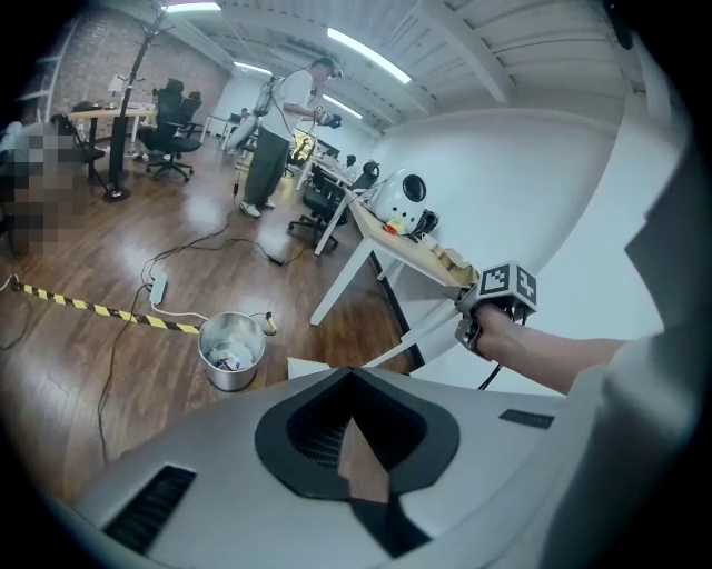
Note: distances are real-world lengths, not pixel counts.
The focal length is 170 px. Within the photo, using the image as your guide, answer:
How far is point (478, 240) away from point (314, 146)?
479.0 centimetres

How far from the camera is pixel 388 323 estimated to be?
159.1cm

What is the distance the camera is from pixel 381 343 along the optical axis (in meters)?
1.325

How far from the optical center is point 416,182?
3.061 ft

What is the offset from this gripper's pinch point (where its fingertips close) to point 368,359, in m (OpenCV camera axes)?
(0.122, 0.538, 1.028)

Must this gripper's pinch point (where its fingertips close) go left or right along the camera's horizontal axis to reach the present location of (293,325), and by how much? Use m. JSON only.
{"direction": "left", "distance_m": 0.379}

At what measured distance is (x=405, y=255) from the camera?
2.715ft

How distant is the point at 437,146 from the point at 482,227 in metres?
1.757

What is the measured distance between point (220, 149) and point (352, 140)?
12.029 ft

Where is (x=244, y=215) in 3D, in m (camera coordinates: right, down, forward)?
(-1.161, -0.689, 1.585)

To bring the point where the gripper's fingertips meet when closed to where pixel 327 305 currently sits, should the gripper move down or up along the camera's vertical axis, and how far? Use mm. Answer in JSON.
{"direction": "down", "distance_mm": 112}

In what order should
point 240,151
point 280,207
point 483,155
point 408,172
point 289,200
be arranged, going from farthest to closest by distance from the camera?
point 240,151, point 289,200, point 280,207, point 483,155, point 408,172

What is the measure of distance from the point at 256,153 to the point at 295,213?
1.048 m

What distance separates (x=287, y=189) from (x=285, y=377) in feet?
10.778

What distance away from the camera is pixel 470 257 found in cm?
123.2

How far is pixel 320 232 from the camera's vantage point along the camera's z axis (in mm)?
2148

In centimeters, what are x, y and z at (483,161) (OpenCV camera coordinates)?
(139.0, -122.5, 126.8)

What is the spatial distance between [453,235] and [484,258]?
426 millimetres

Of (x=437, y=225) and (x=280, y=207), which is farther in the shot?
(x=280, y=207)

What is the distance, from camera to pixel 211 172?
1.869 metres

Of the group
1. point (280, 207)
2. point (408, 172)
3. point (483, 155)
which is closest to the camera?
point (408, 172)

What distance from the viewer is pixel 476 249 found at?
1.194 m

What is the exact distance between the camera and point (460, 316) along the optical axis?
1162 millimetres

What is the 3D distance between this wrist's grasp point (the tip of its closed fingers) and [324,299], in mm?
921

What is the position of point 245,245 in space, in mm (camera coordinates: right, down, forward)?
(-902, -283, 1283)

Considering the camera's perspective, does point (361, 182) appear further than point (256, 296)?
Yes

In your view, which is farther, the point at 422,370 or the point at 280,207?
the point at 280,207
